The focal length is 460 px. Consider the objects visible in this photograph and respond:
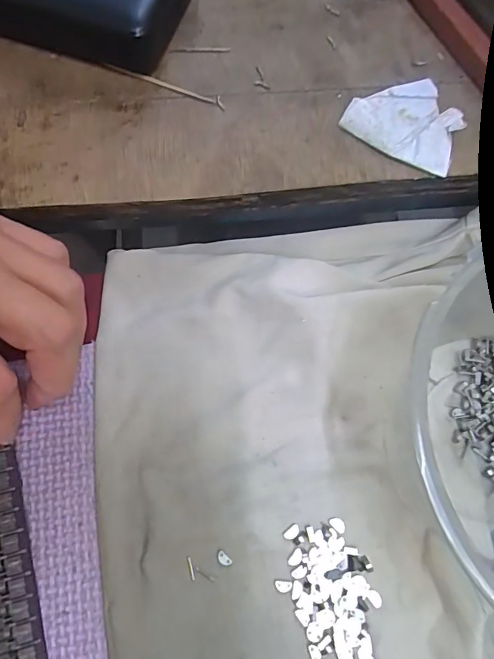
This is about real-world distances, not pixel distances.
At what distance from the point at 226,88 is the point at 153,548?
0.208m

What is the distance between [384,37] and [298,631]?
27.3 centimetres

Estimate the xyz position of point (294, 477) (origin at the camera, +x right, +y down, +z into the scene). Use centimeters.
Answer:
(2.0, 6.2, 19.2)

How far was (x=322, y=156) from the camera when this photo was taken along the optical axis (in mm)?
209

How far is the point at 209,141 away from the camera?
0.211 m

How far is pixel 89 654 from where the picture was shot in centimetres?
17.7

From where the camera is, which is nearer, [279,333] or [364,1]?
[279,333]

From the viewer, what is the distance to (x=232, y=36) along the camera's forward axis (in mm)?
229

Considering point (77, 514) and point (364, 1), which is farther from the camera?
point (364, 1)

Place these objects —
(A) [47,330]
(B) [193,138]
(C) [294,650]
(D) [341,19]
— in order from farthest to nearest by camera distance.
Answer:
1. (D) [341,19]
2. (B) [193,138]
3. (C) [294,650]
4. (A) [47,330]

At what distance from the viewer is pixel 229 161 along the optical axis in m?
0.209

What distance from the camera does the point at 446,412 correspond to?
0.214m

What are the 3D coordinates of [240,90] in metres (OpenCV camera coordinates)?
(-0.003, -0.115, 0.219)

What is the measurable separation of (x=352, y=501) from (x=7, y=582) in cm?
13.8

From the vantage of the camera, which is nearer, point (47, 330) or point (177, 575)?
point (47, 330)

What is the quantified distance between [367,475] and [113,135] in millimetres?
190

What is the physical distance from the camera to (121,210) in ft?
0.682

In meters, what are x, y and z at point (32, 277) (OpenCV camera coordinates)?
(-0.078, -0.019, 0.166)

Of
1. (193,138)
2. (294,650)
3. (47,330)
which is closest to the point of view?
(47,330)

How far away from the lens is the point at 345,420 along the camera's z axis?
0.199 metres

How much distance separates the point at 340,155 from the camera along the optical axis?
0.693 feet

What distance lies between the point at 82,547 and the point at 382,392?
0.470 ft

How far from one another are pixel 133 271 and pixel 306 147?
0.101 metres
